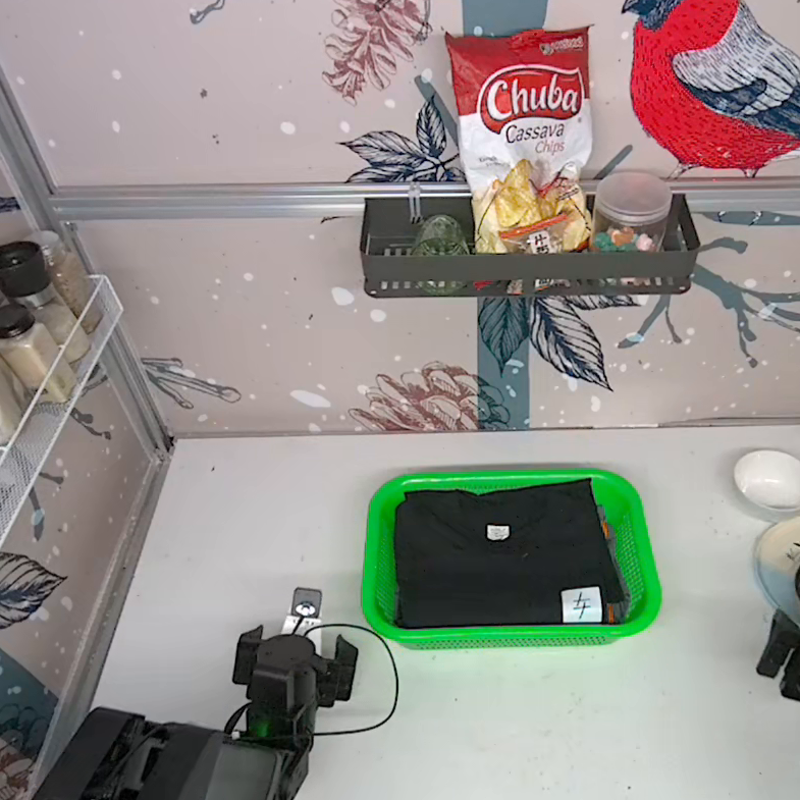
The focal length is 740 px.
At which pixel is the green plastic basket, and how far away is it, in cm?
(630, 502), 103.0 cm
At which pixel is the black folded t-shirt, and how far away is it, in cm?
(517, 554), 101.3 cm
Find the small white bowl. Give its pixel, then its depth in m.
(769, 480), 1.127 m
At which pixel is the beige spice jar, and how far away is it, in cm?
(39, 365), 78.4 cm
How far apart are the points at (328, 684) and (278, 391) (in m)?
0.551
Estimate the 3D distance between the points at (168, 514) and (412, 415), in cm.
42.0
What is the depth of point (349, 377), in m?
1.204
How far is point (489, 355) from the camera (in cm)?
119.2
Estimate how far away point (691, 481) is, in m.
1.185
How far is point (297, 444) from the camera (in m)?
1.227
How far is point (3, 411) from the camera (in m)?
0.718
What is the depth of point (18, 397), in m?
0.763
